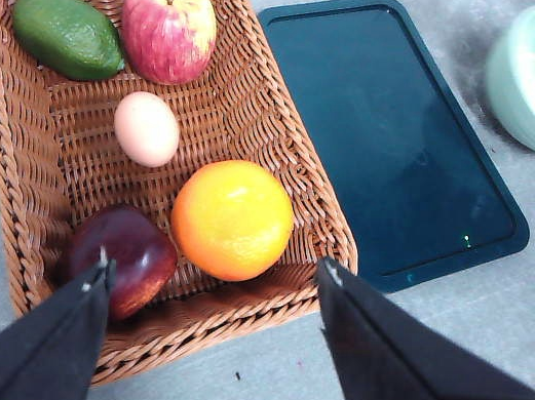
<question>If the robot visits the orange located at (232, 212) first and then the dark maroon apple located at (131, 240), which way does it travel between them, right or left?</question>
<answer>Left.</answer>
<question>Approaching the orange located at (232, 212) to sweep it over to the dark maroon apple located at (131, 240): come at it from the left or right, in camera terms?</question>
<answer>Right.</answer>
